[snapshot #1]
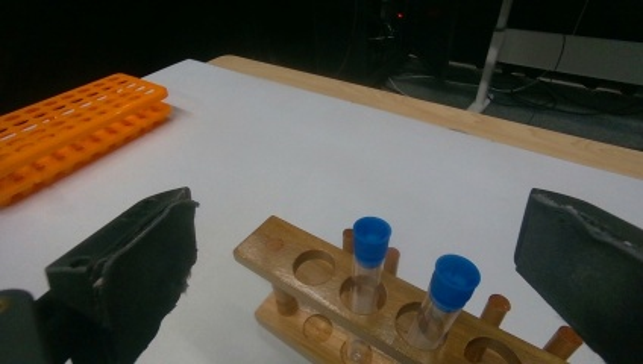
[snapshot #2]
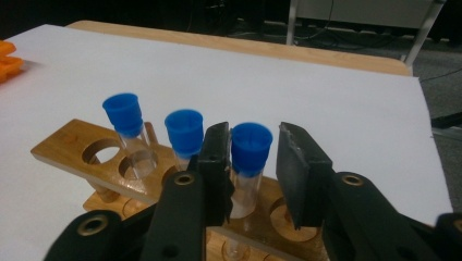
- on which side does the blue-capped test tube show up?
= left
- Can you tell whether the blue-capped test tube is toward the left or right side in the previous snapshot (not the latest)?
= right
